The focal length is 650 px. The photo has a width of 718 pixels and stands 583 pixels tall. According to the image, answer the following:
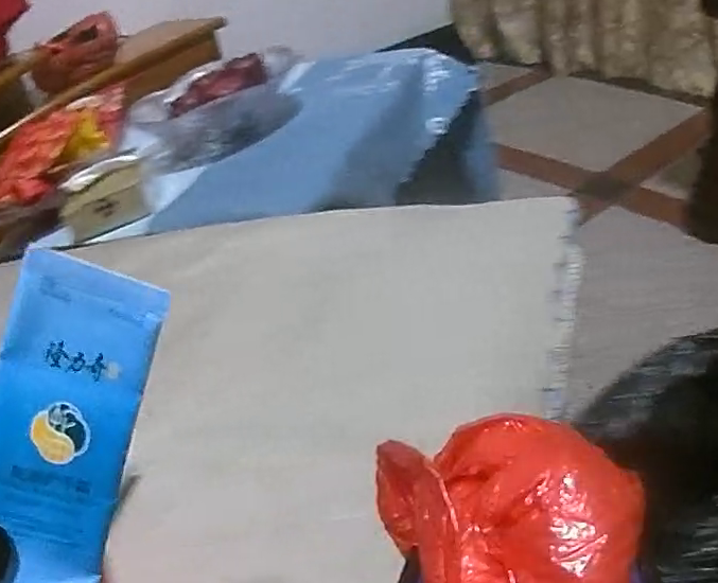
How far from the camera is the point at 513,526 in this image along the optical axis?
0.101 meters

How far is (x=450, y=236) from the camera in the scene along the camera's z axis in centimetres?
57.5

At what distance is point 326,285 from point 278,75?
18.76 inches

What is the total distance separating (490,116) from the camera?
211.5 centimetres

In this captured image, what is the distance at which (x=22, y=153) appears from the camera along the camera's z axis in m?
0.923

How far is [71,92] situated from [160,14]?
61.4 centimetres

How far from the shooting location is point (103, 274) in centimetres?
17.2

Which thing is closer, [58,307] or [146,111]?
[58,307]

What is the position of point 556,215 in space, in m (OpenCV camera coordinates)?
(0.179, -0.073, 0.582)

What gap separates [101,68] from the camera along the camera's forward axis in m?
1.506

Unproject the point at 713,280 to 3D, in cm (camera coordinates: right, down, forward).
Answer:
(70.9, -4.0, 118.5)

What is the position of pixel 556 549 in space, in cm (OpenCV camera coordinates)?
(3.1, 4.2, 9.6)

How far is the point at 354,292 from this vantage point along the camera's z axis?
0.539 meters

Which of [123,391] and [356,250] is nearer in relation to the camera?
[123,391]

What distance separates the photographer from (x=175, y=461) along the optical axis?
440 millimetres

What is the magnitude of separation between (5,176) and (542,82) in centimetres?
194.2

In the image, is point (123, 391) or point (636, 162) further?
point (636, 162)

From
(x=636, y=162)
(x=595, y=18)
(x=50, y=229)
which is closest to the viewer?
(x=50, y=229)

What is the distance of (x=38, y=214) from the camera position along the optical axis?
0.851 metres

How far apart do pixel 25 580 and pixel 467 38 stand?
2.814 m

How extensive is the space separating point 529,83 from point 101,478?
2383 millimetres

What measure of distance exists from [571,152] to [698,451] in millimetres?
1553

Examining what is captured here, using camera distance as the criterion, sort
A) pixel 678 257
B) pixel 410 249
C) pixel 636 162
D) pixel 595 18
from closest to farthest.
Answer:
pixel 410 249 → pixel 678 257 → pixel 636 162 → pixel 595 18
